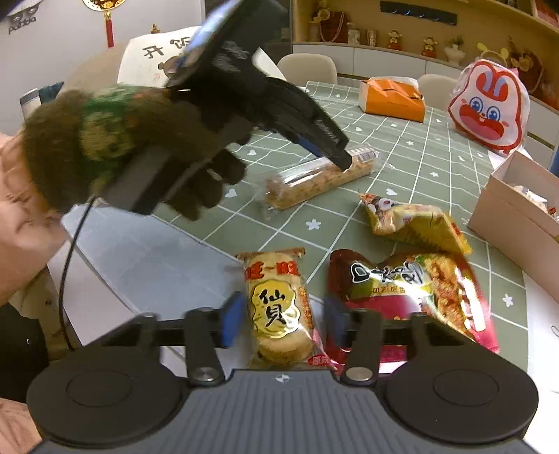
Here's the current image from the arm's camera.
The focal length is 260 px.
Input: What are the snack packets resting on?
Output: The table
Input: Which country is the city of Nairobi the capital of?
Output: Nairobi is the capital of Kenya.
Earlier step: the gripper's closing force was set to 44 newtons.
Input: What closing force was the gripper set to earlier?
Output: The gripper's closing force was set to 44 newtons.
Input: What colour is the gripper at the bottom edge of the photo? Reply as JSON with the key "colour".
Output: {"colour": "black"}
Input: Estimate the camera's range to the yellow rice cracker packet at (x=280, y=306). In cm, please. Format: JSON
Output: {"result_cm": 12.2}
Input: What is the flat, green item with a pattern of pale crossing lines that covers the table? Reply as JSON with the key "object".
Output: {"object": "tablecloth"}
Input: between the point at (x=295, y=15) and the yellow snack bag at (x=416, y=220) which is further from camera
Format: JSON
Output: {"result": "point at (x=295, y=15)"}
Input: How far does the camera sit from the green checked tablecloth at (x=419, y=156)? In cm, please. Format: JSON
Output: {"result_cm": 36.5}
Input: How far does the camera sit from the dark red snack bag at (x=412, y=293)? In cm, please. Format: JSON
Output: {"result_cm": 15.5}
